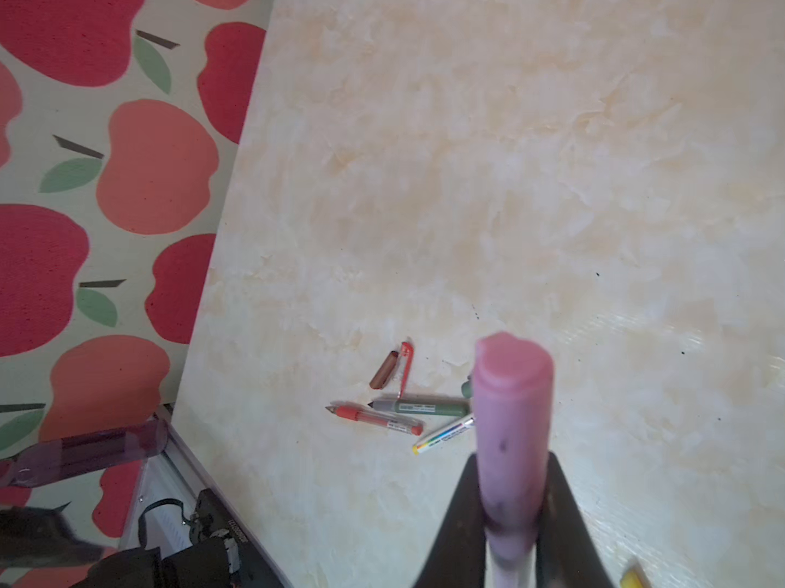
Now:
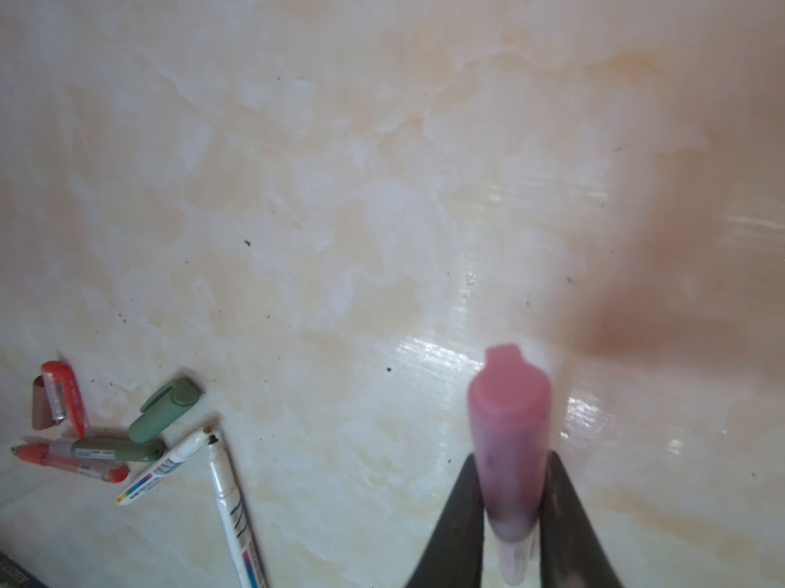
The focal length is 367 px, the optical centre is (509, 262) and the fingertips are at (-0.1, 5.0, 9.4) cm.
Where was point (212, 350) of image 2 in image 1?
[543, 338]
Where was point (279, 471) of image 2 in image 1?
[566, 429]
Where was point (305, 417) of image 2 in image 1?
[605, 386]
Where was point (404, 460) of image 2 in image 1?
[681, 419]
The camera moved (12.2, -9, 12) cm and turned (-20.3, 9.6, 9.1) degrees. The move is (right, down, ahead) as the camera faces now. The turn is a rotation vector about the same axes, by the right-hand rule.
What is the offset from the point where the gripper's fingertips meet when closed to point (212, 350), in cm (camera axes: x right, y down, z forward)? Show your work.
Same point in image 1: (543, 338)
Lens distortion: small
With the camera's turn undone = (543, 338) rotated by (20.3, -9.6, -9.1) degrees = (482, 205)
Shift in x = 482 - 212 = 270 px
Pixels from centre = 482 - 509 = -27 px
Depth = (focal length * move right - pixels from centre * move ahead) / shift = (367 * 12.2 - (-27) * 12) / 270 = (4477.4 - (-324)) / 270 = 4801.4 / 270 = 17.8 cm
Right of the camera ≈ -14.4 cm
Down from the camera ≈ 4.0 cm
From the fingertips = (right, down, depth) - fingertips = (-14.4, 4.0, 17.8) - (-0.1, 5.0, 9.4) = (-14.3, -1.0, 8.4) cm
Would closing now pinch that exact spot? no
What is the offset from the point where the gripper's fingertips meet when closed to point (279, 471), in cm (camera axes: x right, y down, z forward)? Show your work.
Same point in image 1: (566, 429)
Lens distortion: small
With the camera's turn undone = (566, 429) rotated by (20.3, -9.6, -9.1) degrees = (515, 283)
Shift in x = 515 - 279 = 236 px
Pixels from centre = 515 - 509 = 6 px
Depth = (focal length * move right - pixels from centre * move ahead) / shift = (367 * 12.2 - 6 * 12) / 236 = (4477.4 - 72) / 236 = 4405.4 / 236 = 18.7 cm
Right of the camera ≈ -11.8 cm
Down from the camera ≈ 10.0 cm
From the fingertips = (right, down, depth) - fingertips = (-11.8, 10.0, 18.7) - (-0.1, 5.0, 9.4) = (-11.7, 5.0, 9.3) cm
Would closing now pinch that exact spot? no
